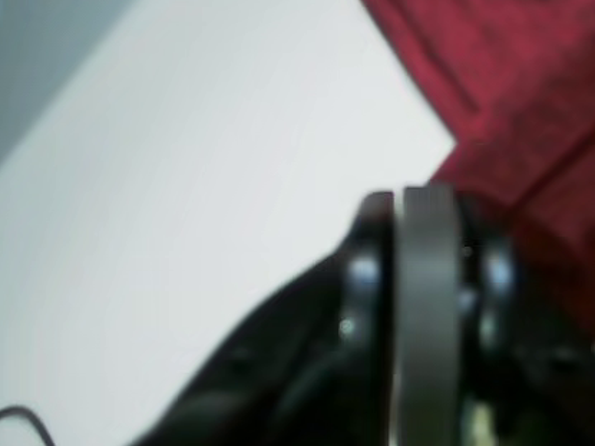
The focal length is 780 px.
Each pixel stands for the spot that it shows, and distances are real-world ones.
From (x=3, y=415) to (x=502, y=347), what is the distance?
1.171ft

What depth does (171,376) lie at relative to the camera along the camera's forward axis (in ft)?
1.009

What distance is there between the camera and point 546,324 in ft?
0.293

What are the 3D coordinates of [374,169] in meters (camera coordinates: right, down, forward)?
(0.026, -0.017, 0.254)

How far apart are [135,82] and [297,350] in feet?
0.986

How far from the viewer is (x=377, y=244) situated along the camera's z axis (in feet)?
0.323

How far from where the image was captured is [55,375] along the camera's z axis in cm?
37.0

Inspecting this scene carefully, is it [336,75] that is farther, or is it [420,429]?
[336,75]

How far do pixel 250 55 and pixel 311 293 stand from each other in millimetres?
230

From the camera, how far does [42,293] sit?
39.2cm

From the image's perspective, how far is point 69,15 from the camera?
0.432 meters

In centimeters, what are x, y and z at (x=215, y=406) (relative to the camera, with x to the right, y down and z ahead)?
(-0.8, 1.9, 8.0)

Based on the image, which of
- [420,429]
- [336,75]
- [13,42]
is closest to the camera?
[420,429]

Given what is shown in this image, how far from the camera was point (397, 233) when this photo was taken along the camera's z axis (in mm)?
100

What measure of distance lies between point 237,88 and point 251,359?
23.8cm

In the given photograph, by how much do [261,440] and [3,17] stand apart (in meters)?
0.462

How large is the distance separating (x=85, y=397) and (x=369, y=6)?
0.668 feet

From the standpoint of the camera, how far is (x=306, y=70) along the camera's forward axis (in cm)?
29.0

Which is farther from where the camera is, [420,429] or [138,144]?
[138,144]

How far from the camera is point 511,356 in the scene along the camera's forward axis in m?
0.086

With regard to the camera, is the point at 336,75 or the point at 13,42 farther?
the point at 13,42

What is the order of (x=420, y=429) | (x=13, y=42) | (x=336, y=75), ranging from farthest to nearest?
(x=13, y=42), (x=336, y=75), (x=420, y=429)

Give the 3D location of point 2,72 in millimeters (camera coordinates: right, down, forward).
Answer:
(-161, -82, 477)
